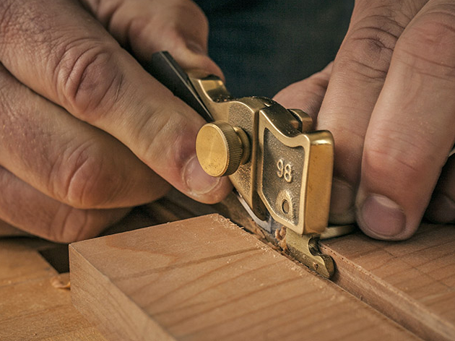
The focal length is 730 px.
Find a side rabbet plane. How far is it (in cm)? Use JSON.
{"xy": [263, 160], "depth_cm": 19.6}
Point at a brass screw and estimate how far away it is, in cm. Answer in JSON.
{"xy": [221, 148], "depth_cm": 19.6}
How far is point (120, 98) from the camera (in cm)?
23.0
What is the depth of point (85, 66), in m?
0.231
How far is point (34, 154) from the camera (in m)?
0.249
